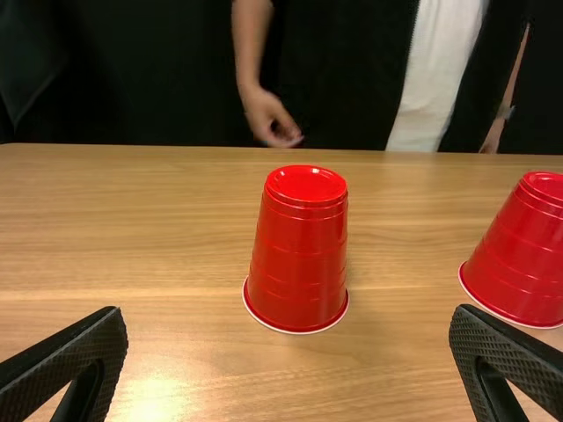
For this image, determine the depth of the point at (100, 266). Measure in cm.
That's 32.7 centimeters.

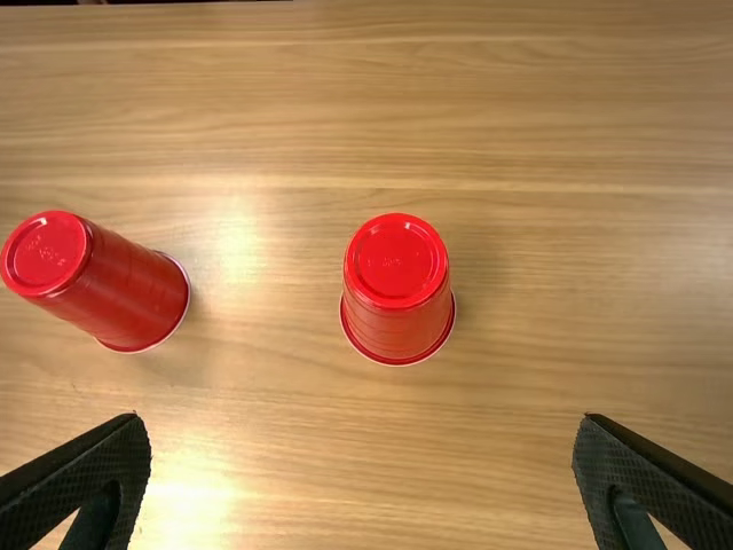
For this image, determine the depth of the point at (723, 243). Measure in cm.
That's 36.8 centimeters.

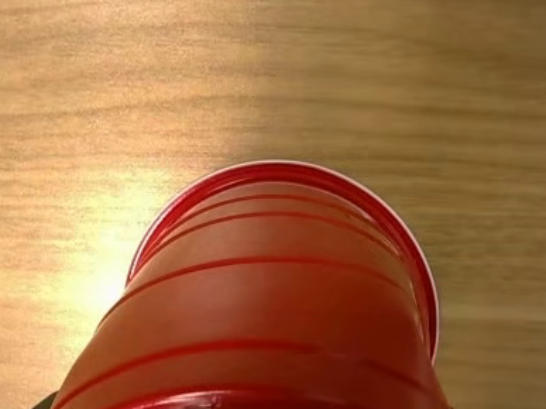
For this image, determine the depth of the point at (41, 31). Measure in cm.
That's 15.5 centimeters.

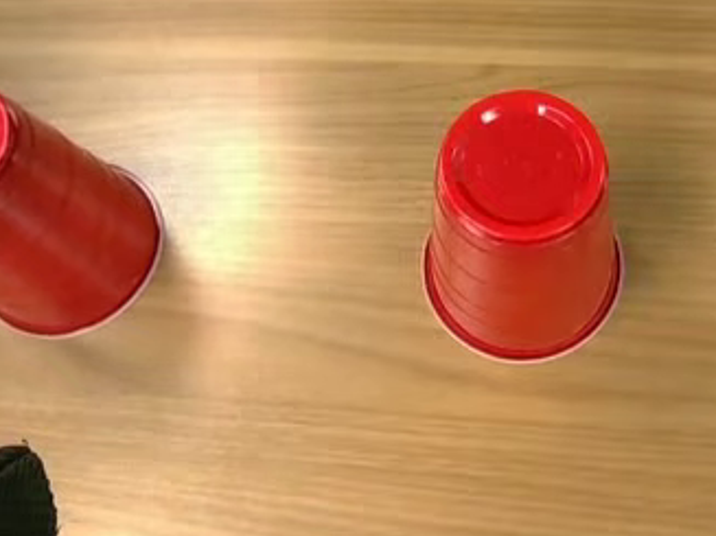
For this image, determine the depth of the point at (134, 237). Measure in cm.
That's 42.8 centimeters.

